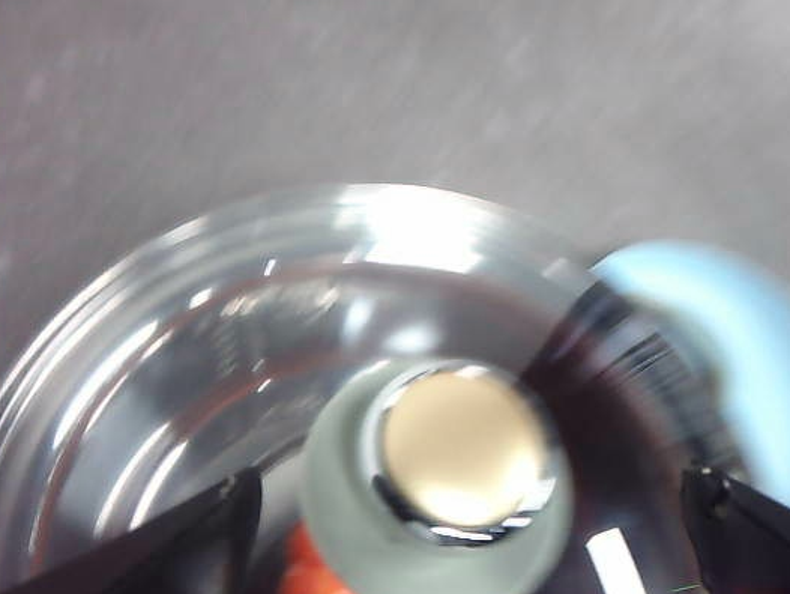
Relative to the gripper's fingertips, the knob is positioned 0.007 m left, 0.011 m down and 0.016 m forward.
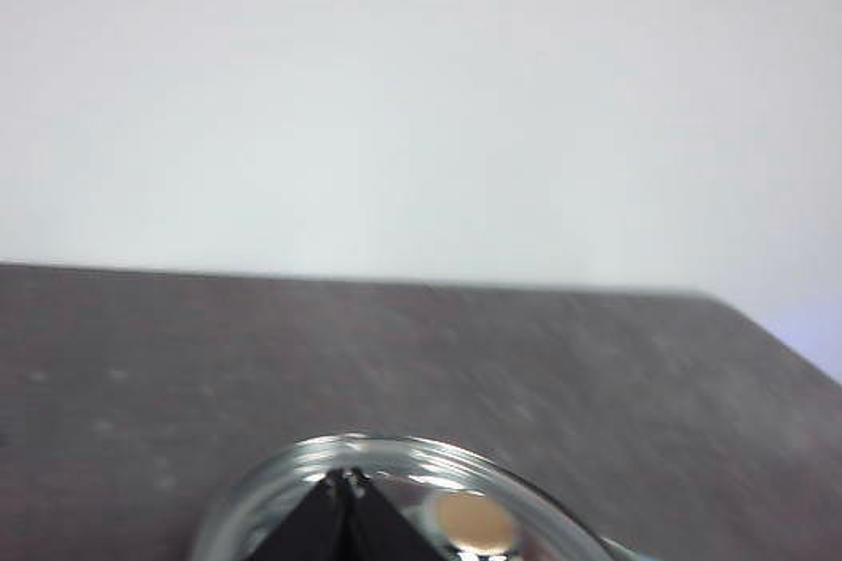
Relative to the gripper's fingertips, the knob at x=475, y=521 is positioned 0.057 m right, 0.110 m down and 0.153 m forward.
